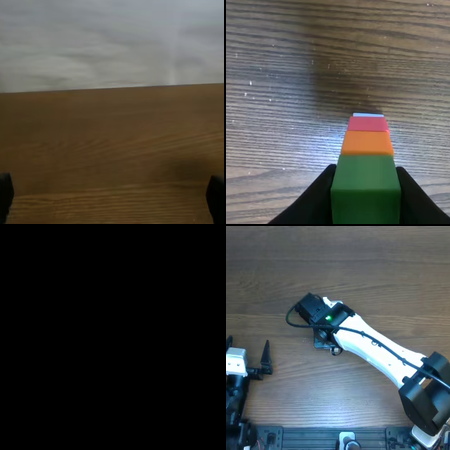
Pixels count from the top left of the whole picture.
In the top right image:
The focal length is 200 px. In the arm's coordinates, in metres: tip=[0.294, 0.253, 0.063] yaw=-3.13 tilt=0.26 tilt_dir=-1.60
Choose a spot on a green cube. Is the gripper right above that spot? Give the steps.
Green cube: at (365, 194)
Where the gripper would land: (364, 176)
Offset right in the image ≈ 0.000 m
Offset up in the image ≈ 0.008 m (as if seen from straight overhead; perspective puts the point's pixel below the landing spot)
Image right, in the arm's axes = (cos(yaw), sin(yaw)) = (cos(-3.13), sin(-3.13)) = (-1.000, -0.012)
Image up, in the arm's axes = (-sin(yaw), cos(yaw)) = (0.012, -1.000)
Move = offset right × image right + offset up × image up = 0.000 × (-1.000, -0.012) + 0.008 × (0.012, -1.000) = (0.000, -0.008) m
New position = tip + move = (0.294, 0.253) + (0.000, -0.008) = (0.294, 0.245) m
Length of the move = √(0.000² + (-0.008)²) = 0.008 m
Lined up (within 0.02 m)? 0.008 < 0.02, so yes
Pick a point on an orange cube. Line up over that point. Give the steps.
Orange cube: at (368, 143)
Where the gripper would land: (364, 176)
Offset right in the image ≈ 0.001 m
Offset up in the image ≈ 0.013 m
Image right, in the arm's axes = (cos(yaw), sin(yaw)) = (cos(-3.13), sin(-3.13)) = (-1.000, -0.012)
Image up, in the arm's axes = (-sin(yaw), cos(yaw)) = (0.012, -1.000)
Move = offset right × image right + offset up × image up = 0.001 × (-1.000, -0.012) + 0.013 × (0.012, -1.000) = (-0.001, -0.013) m
New position = tip + move = (0.294, 0.253) + (-0.001, -0.013) = (0.293, 0.240) m
Length of the move = √((-0.001)² + (-0.013)²) = 0.013 m
Lined up already (within 0.02 m)? 0.013 < 0.02, so yes
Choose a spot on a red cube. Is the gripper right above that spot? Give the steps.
Red cube: at (368, 123)
Where the gripper would land: (364, 176)
Offset right in the image ≈ 0.001 m
Offset up in the image ≈ 0.016 m
Image right, in the arm's axes = (cos(yaw), sin(yaw)) = (cos(-3.13), sin(-3.13)) = (-1.000, -0.012)
Image up, in the arm's axes = (-sin(yaw), cos(yaw)) = (0.012, -1.000)
Move = offset right × image right + offset up × image up = 0.001 × (-1.000, -0.012) + 0.016 × (0.012, -1.000) = (-0.001, -0.016) m
New position = tip + move = (0.294, 0.253) + (-0.001, -0.016) = (0.293, 0.237) m
Length of the move = √((-0.001)² + (-0.016)²) = 0.016 m
Lined up (within 0.02 m)? 0.016 < 0.02, so yes
